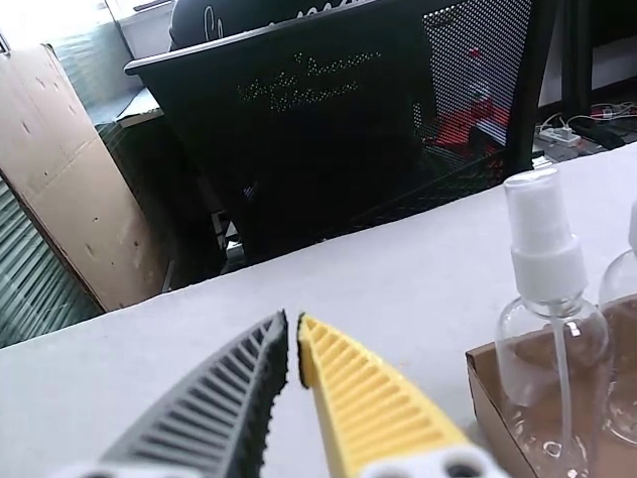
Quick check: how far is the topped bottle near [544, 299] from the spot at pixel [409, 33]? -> about 15.5 inches
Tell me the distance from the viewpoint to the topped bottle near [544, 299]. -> about 6.3 inches
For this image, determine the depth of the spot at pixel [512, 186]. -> about 6.1 inches
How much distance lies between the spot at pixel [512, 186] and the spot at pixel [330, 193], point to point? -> about 18.2 inches
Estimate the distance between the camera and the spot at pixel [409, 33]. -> about 18.8 inches
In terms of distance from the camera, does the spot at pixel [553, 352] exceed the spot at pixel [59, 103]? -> nope
